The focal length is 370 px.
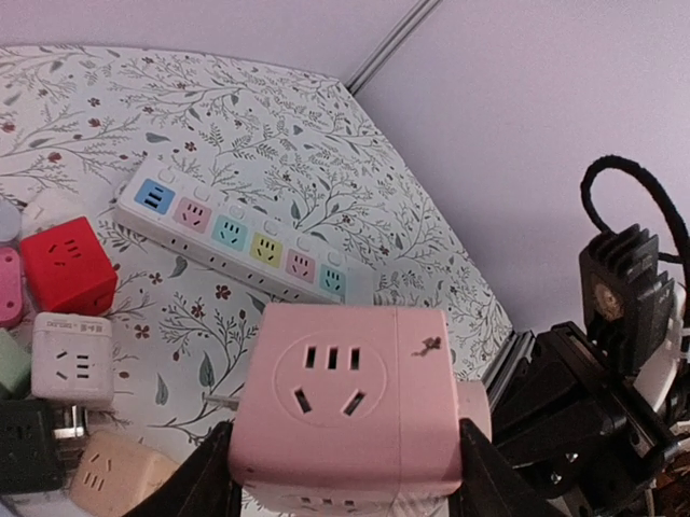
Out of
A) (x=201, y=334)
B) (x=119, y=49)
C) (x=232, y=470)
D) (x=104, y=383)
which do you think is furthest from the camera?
(x=119, y=49)

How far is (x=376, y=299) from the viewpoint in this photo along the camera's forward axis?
19.04 inches

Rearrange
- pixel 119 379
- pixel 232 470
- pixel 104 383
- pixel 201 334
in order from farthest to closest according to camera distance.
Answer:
pixel 201 334
pixel 119 379
pixel 104 383
pixel 232 470

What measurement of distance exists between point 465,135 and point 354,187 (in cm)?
32.9

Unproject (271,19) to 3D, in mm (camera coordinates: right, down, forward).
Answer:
(-128, -427, 571)

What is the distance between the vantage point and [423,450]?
8.0cm

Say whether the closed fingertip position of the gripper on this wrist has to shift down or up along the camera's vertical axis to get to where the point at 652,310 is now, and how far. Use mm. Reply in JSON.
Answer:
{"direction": "up", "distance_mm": 34}

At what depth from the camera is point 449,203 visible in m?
0.808

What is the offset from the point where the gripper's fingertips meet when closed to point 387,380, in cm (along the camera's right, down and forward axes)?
(1.2, -1.8, 0.2)

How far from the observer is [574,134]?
1.970 ft

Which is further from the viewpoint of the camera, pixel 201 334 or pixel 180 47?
pixel 180 47

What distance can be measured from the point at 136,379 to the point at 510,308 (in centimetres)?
74.3

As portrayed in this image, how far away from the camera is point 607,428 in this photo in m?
0.116

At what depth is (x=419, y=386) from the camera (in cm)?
9.3

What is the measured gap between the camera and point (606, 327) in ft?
0.384

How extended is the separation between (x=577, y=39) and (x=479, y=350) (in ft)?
2.088

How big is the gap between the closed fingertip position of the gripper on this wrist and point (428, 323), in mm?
43

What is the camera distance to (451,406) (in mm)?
89

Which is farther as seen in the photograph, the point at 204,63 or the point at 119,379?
the point at 204,63

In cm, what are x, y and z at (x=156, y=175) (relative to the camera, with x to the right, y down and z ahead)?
(-18.5, -7.9, 33.3)

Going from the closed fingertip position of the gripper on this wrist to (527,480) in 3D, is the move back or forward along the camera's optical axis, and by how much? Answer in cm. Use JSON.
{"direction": "forward", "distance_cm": 5.4}

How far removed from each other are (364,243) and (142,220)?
0.318m

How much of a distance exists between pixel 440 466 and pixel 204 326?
0.928 ft

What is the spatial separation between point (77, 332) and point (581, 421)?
286mm

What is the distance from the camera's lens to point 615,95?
0.527 m

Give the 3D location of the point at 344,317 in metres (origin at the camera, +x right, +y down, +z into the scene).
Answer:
(0.001, 0.019, 0.109)

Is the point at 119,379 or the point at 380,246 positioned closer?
the point at 119,379
